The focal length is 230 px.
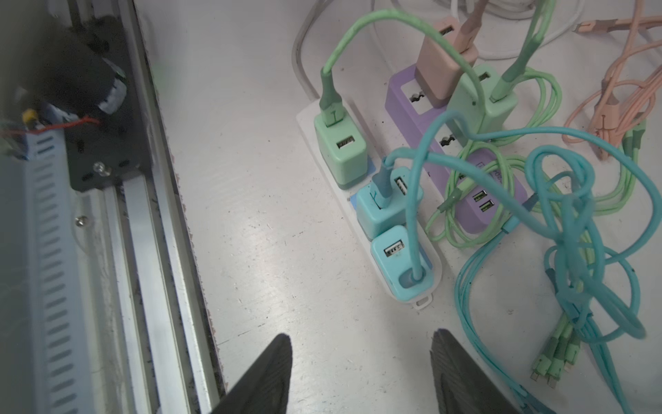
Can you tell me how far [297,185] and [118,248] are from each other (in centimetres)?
17.5

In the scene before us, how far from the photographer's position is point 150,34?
11.00 inches

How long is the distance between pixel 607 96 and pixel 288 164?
320 millimetres

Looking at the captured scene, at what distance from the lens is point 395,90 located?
21.7 centimetres

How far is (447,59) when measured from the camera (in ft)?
0.56

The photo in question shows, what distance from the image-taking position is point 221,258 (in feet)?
0.70

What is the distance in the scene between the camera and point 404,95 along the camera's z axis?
0.21 m

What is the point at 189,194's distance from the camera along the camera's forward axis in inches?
9.01

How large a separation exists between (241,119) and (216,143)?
36mm

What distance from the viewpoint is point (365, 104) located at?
249 millimetres

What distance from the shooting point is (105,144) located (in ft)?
0.73

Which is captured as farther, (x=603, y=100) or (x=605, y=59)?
(x=605, y=59)

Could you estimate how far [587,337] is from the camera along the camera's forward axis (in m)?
0.18

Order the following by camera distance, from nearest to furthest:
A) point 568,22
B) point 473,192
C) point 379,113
point 473,192 < point 379,113 < point 568,22

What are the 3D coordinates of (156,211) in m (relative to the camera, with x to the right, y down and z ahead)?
(-0.194, -0.005, 0.227)

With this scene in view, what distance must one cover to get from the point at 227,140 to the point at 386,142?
16.7 centimetres

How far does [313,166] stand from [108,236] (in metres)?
0.20

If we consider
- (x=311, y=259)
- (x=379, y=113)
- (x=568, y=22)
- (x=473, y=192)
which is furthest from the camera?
(x=568, y=22)

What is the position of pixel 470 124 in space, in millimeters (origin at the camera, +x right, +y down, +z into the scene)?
(90, -67, 177)

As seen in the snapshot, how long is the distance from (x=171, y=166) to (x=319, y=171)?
0.16 m

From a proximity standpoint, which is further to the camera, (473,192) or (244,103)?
(244,103)

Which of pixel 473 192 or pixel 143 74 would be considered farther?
pixel 143 74

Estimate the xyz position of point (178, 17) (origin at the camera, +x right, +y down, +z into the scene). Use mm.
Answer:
(-215, -231, 285)
